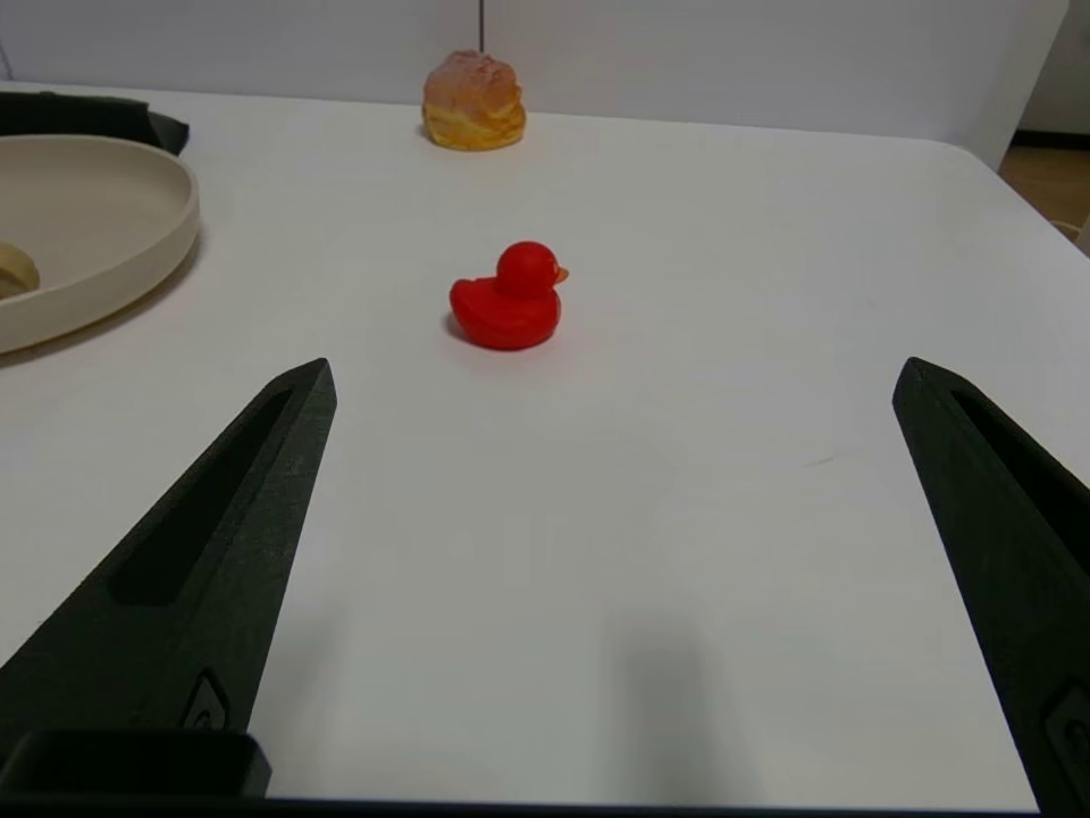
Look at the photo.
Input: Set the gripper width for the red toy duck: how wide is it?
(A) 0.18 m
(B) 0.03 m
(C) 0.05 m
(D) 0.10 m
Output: C
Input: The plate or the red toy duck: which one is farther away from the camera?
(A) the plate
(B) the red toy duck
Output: A
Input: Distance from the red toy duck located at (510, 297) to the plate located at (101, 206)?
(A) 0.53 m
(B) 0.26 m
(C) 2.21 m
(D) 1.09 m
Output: B
